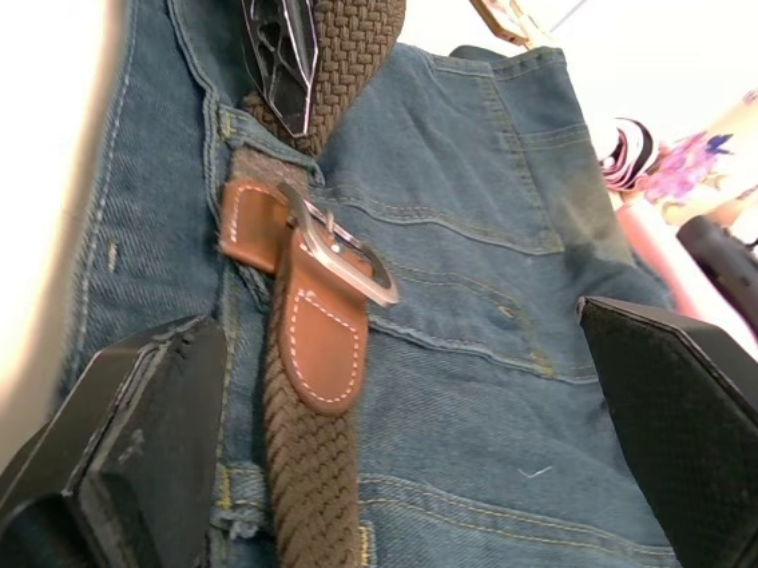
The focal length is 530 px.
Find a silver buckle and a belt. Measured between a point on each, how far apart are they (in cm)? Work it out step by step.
Silver buckle: pixel (379, 288), depth: about 14.9 cm
Belt: pixel (328, 274), depth: about 13.9 cm
Offset in the image plane: about 1.4 cm
Depth offset = 14.9 - 13.9 = 1.0 cm
Distance = sqrt(offset in the image plane^2 + depth offset^2) = sqrt(1.4^2 + 1.0^2) = 1.7 cm
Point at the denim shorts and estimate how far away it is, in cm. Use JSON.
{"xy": [510, 523], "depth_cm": 15.9}
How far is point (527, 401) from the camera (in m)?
0.204
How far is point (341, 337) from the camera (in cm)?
13.1
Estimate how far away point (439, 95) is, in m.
0.347
